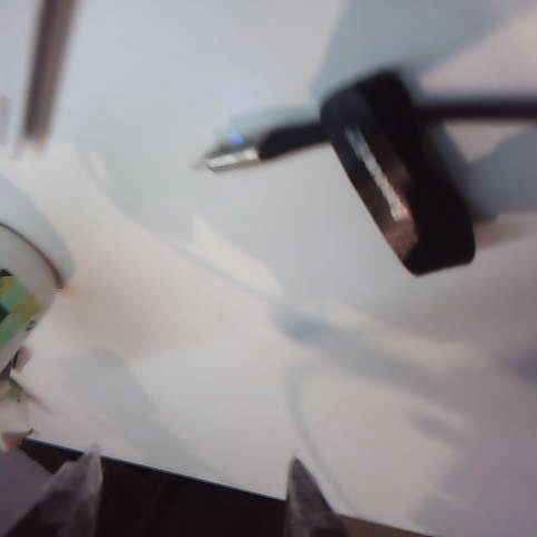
**Question:** Is the plug at (x=260, y=147) rightward of where the gripper currently is?
**Answer:** yes

**Question:** Forward gap along the approach axis between gripper tips and the plug at (x=260, y=147)? Roughly is fine.
**Answer:** 6 cm

**Question:** Relative to the claw's center line in the wrist camera, how far up or down is the plug at (x=260, y=147)? Roughly is fine.
**Answer:** up 4 cm

